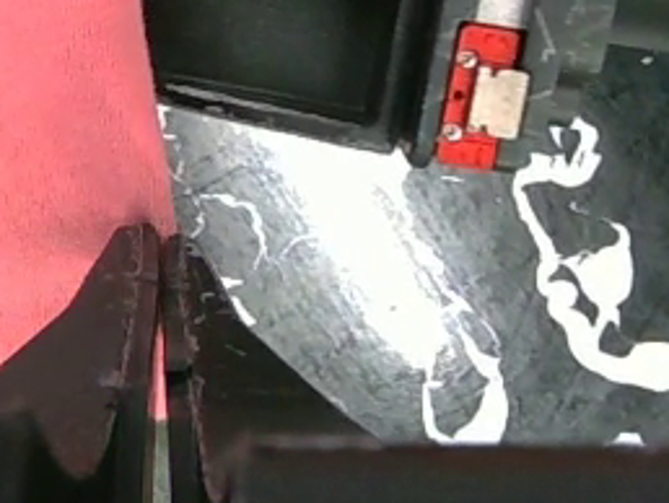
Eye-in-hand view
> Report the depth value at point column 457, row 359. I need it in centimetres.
24 cm, roughly.
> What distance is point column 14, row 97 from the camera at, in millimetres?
160 mm.
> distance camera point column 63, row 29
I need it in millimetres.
That's 157 mm.
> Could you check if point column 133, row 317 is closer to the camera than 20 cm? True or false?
True.
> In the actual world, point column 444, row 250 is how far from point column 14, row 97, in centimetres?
11 cm or so.
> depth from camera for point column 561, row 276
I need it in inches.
Approximately 9 in.
